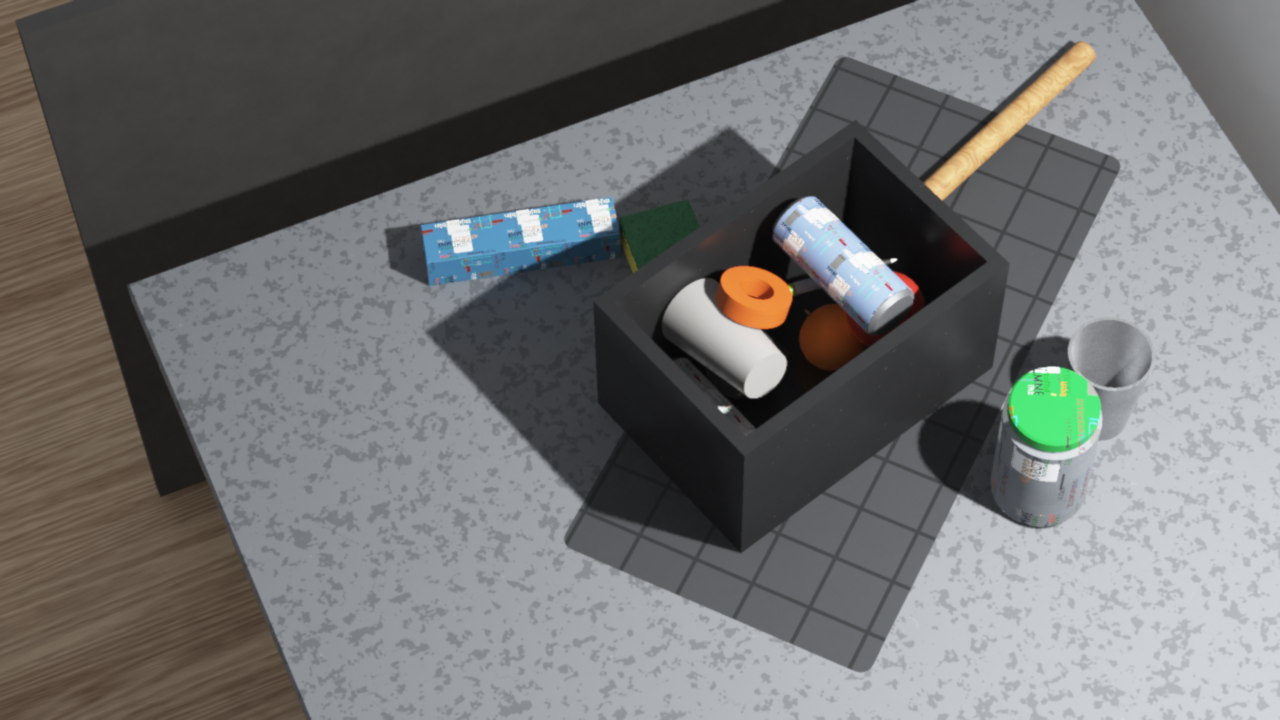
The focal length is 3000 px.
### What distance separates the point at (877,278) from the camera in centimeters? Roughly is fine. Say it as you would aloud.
Two hundred fifty-eight centimetres

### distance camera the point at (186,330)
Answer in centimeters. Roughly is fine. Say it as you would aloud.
Two hundred seventy-six centimetres

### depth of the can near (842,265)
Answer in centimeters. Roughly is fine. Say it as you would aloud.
Two hundred fifty-nine centimetres

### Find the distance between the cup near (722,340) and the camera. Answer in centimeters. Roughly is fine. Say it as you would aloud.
Two hundred sixty centimetres

